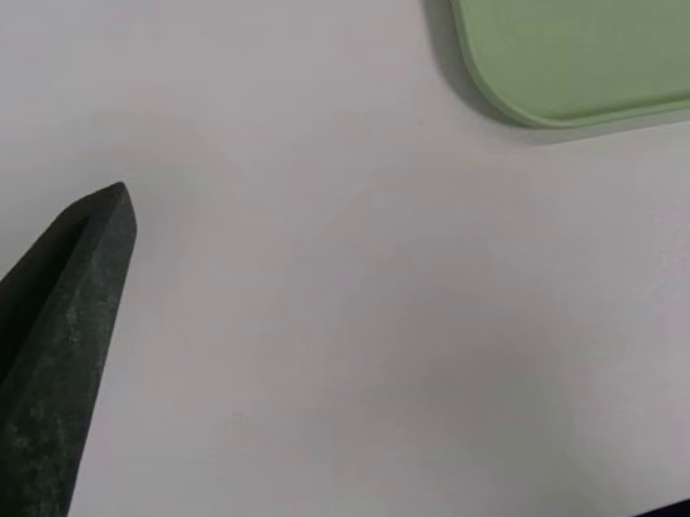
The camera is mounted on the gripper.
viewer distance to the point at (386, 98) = 0.280m
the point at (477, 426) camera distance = 0.279m
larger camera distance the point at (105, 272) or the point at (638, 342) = the point at (638, 342)
